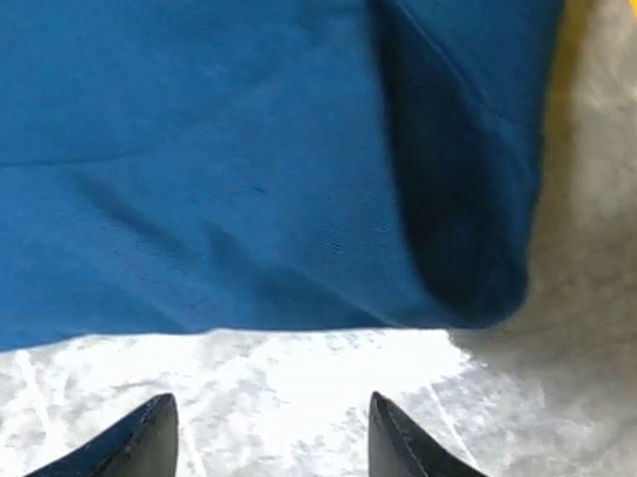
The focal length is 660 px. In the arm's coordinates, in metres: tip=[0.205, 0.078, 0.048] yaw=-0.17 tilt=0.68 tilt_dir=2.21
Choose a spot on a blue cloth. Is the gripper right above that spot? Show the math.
Blue cloth: pixel (22, 139)
Going straight down, the gripper lands at: (347, 348)
Gap right in the picture ≈ -0.111 m
Gap up in the picture ≈ 0.049 m
Picture right, in the arm's axes = (cos(yaw), sin(yaw)) = (cos(-0.17), sin(-0.17)) = (0.986, -0.169)
Picture up, in the arm's axes = (-sin(yaw), cos(yaw)) = (0.169, 0.986)
Move = gap right * picture right + gap up * picture up = -0.111 * (0.986, -0.169) + 0.049 * (0.169, 0.986) = (-0.101, 0.067) m
Target = tip + move = (0.205, 0.078) + (-0.101, 0.067) = (0.104, 0.145) m
Length of the move = sqrt((-0.101)^2 + 0.067^2) = 0.121 m
Lined up (within 0.02 m)? 0.121 >= 0.02, so no
